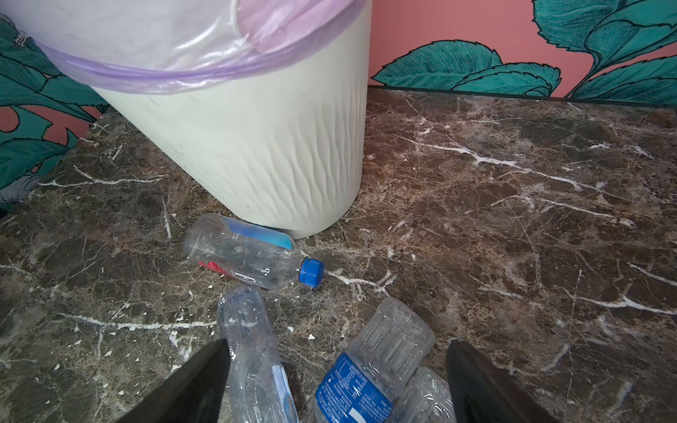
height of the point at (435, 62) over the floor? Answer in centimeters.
2.7 cm

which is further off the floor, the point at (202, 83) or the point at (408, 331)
the point at (202, 83)

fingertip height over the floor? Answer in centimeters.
20.9 cm

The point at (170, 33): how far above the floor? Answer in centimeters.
26.5 cm

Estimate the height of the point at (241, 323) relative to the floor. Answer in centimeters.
5.1 cm

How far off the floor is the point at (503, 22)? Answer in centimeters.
8.9 cm

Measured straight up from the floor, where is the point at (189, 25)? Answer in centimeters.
26.6 cm

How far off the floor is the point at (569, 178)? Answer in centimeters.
0.0 cm

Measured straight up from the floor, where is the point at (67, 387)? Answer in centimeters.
0.0 cm

